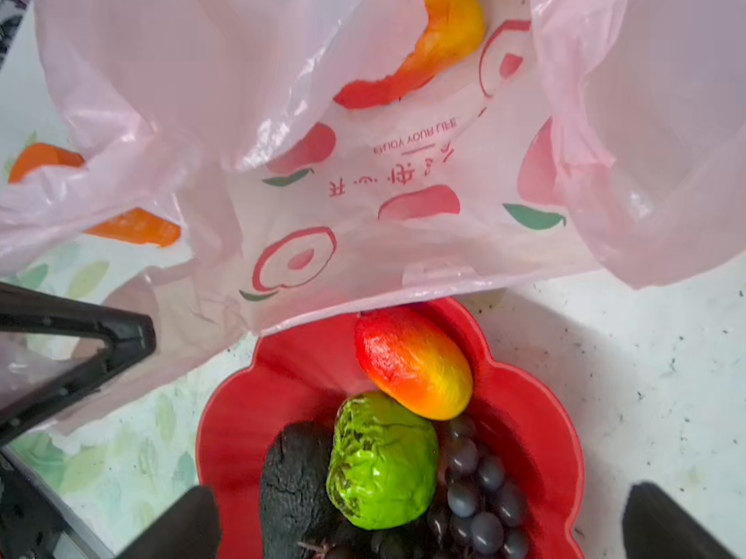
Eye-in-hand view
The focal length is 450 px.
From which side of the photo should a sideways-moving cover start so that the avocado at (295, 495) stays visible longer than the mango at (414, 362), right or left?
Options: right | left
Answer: right
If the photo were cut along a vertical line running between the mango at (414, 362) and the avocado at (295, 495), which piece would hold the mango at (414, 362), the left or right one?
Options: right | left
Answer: right
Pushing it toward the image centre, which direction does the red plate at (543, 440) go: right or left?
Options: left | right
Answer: left
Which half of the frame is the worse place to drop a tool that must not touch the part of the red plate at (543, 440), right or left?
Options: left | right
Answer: right
